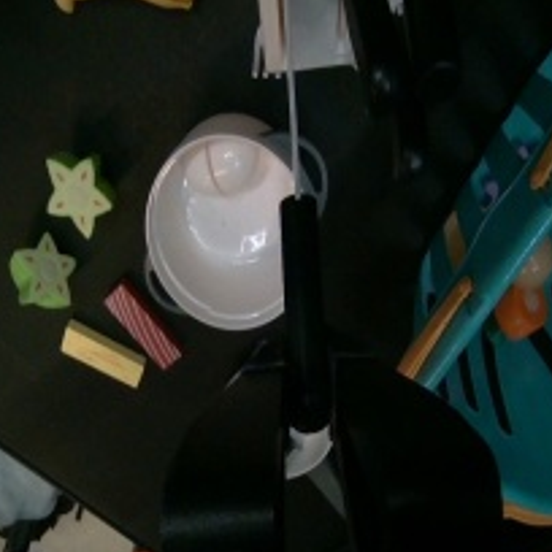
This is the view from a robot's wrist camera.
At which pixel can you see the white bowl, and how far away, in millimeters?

(215, 223), 346 millimeters

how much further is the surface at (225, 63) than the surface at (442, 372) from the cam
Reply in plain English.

Something like 59 millimeters.

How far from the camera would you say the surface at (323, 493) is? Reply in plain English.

The camera is 495 millimeters from the surface at (323, 493).

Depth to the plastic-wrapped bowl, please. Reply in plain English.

I don't see the plastic-wrapped bowl anywhere in the frame.

